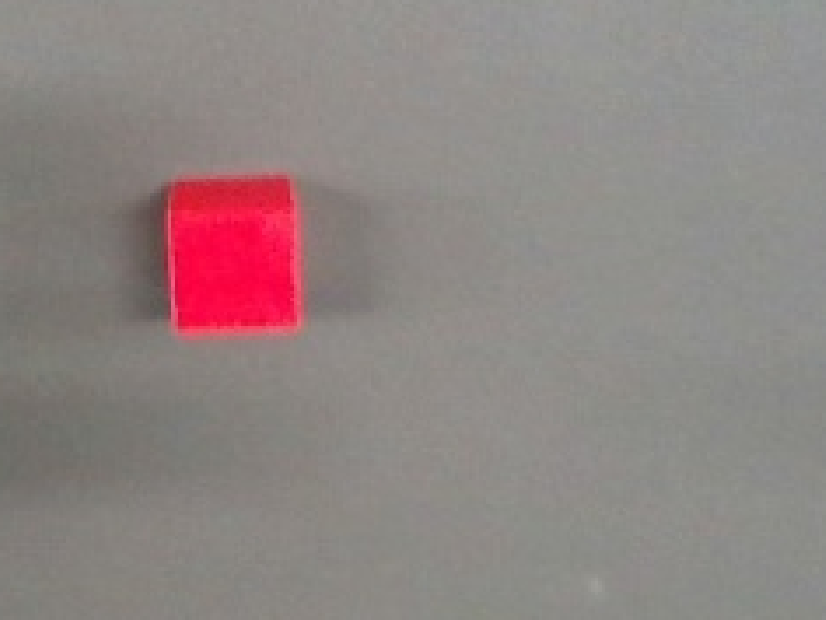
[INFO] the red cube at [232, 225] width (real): 0.035 m
